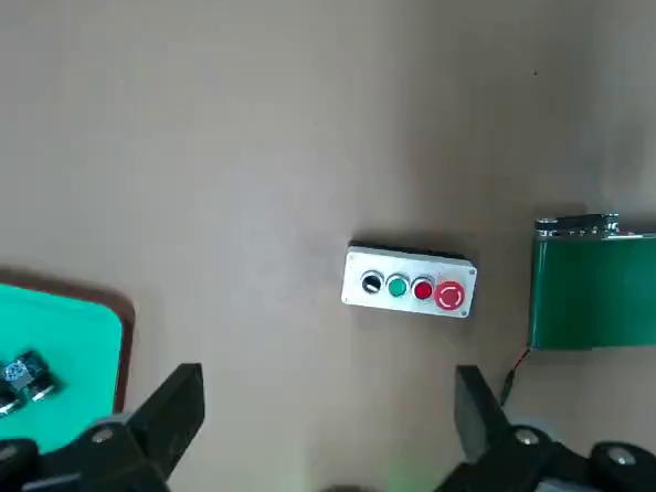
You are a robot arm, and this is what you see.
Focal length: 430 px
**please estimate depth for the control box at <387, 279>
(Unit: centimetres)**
55.4 cm

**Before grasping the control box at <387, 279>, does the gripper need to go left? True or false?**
false

